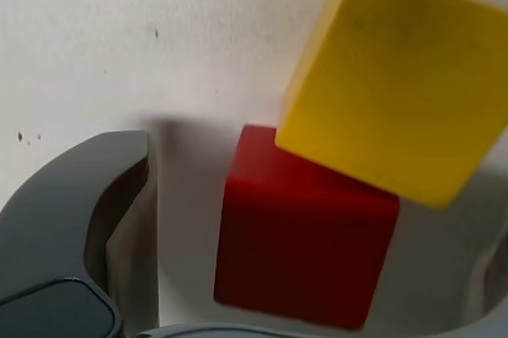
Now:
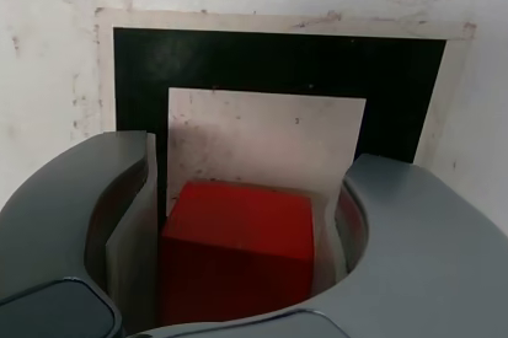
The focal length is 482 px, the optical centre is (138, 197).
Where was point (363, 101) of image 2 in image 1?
out of view
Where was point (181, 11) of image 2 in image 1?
out of view
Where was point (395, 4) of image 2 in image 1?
out of view
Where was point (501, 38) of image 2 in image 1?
out of view
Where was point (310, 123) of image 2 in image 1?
out of view
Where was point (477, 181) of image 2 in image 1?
out of view
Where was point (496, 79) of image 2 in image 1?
out of view
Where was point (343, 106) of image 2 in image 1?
out of view
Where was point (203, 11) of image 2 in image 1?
out of view
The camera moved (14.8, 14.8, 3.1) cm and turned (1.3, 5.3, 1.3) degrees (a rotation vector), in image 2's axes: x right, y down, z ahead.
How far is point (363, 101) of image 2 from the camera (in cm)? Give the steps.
Same point in image 1: out of view, so can't triangulate
Depth by eye: about 14.7 cm
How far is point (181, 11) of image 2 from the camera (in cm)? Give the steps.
Same point in image 1: out of view, so can't triangulate
Depth by eye: about 14.6 cm
